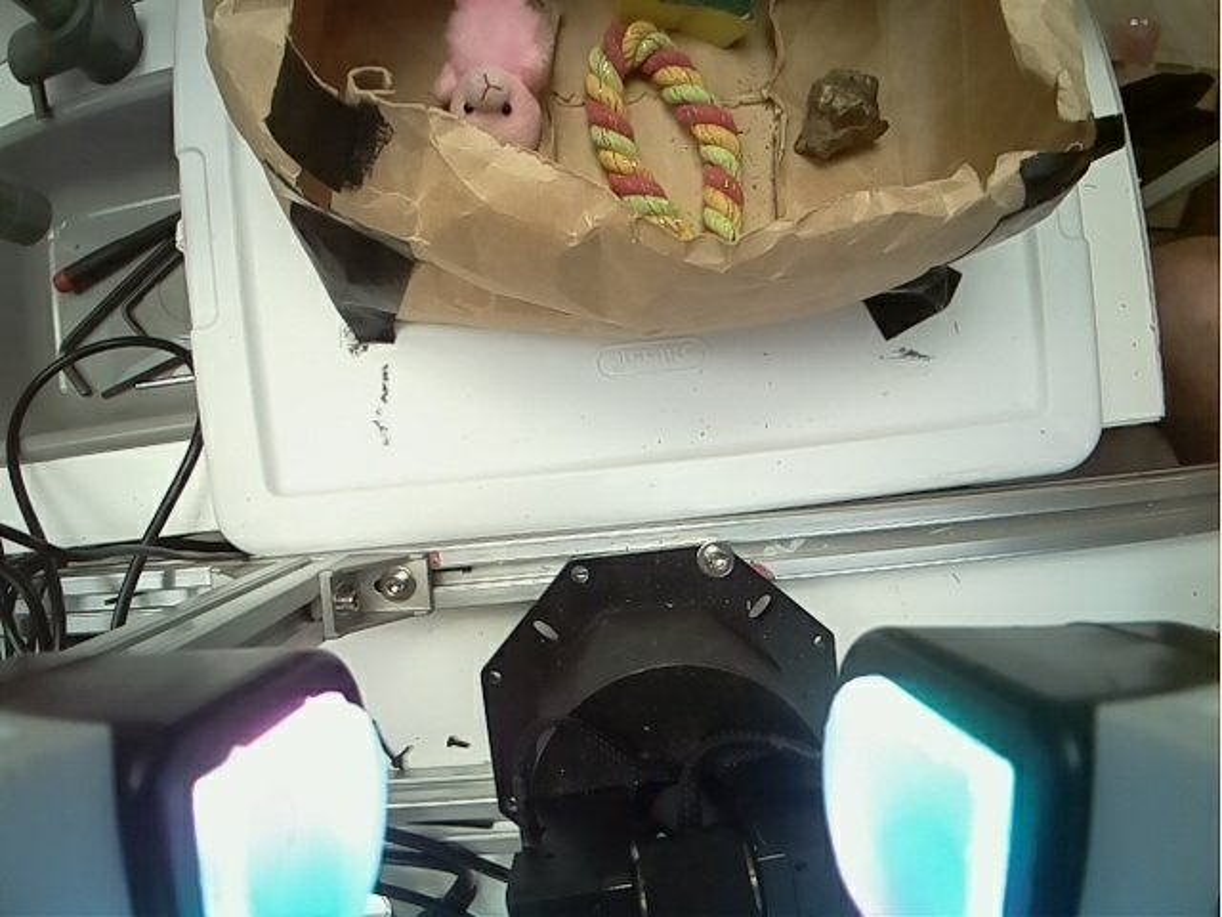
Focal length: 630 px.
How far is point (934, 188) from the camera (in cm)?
16.4
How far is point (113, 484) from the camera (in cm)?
30.9
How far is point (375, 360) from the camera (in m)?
0.290
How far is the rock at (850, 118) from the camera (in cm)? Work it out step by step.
Real size ≈ 3.4 cm
Endpoints: (807, 108), (884, 127)
Apparent size = sqrt((884 - 807)^2 + (127 - 108)^2) = 79 px
Distance = focal length * real size / apparent size = 630 * 3.4 / 79 = 27.1 cm
